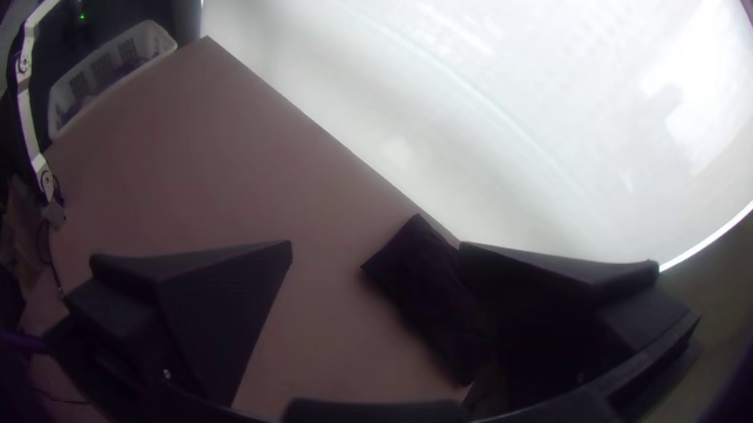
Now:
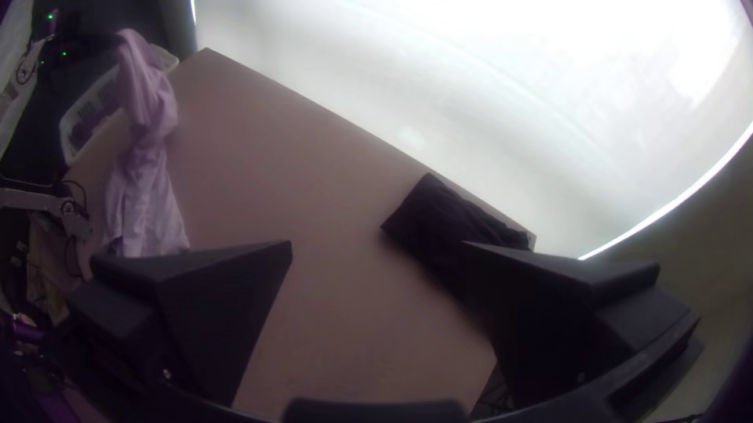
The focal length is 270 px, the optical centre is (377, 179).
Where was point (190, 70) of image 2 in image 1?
[187, 58]
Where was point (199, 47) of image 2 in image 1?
[201, 34]
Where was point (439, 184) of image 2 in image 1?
[427, 228]
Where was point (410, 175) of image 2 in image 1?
[397, 213]
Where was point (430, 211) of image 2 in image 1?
[414, 257]
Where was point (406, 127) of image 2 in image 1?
[401, 158]
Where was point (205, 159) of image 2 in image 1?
[186, 163]
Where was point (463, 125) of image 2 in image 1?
[461, 167]
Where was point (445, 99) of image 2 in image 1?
[446, 137]
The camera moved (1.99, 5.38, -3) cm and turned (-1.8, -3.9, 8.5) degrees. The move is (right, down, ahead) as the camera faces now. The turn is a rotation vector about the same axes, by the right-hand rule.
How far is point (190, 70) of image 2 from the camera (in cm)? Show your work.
In image 1: (187, 58)
Lens distortion: too large to triangulate
Estimated depth ~ 67.3 cm
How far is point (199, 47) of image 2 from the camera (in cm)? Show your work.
In image 1: (201, 34)
Lens distortion: too large to triangulate
Estimated depth ~ 102.6 cm
